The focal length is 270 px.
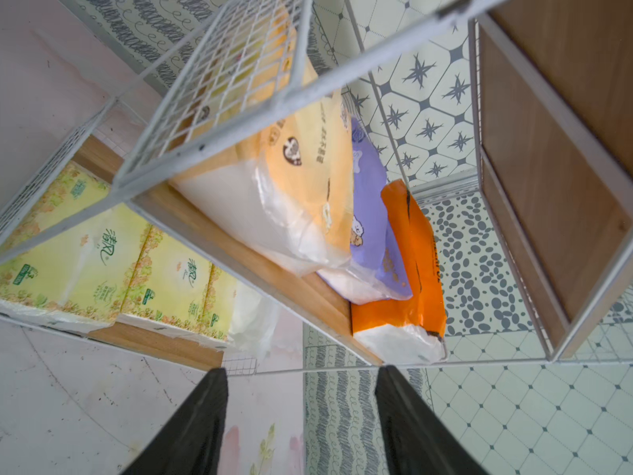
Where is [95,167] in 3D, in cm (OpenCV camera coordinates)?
(-25.9, -7.7, 29.7)

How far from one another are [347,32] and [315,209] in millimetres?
388

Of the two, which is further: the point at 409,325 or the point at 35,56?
the point at 35,56

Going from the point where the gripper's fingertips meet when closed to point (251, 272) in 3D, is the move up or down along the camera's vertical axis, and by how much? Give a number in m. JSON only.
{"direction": "up", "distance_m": 0.031}

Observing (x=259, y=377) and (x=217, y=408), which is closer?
(x=217, y=408)

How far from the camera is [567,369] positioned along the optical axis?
0.490 metres

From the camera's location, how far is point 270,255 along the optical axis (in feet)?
0.479

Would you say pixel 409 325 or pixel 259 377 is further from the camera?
pixel 259 377

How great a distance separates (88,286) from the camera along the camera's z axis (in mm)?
231

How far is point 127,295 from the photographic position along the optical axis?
0.256m

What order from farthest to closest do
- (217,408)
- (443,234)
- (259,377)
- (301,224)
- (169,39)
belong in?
(443,234)
(259,377)
(169,39)
(301,224)
(217,408)

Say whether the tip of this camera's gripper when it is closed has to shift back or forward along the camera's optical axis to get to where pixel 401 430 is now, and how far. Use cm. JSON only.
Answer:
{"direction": "back", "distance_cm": 1.7}

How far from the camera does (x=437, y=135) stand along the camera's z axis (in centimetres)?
58.1

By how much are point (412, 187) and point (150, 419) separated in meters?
0.703

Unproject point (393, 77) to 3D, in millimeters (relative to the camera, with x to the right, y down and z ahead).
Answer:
(131, -257, 459)

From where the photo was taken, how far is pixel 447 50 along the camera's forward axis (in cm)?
42.6

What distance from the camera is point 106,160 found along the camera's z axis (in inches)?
12.09

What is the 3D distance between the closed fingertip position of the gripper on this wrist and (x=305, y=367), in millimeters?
620

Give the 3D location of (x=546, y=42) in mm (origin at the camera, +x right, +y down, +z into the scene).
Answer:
(109, -87, 131)

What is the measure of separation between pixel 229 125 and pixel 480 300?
0.654 metres

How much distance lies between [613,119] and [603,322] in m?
0.575

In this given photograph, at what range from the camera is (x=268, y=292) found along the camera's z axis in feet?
0.527

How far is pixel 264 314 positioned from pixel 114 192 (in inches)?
13.38

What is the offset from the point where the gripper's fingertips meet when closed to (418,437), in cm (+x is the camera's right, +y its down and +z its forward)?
(3.0, -0.2, -2.8)

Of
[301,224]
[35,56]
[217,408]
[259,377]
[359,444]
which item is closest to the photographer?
[217,408]

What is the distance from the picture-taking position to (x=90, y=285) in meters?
0.232

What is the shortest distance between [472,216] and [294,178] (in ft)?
2.213
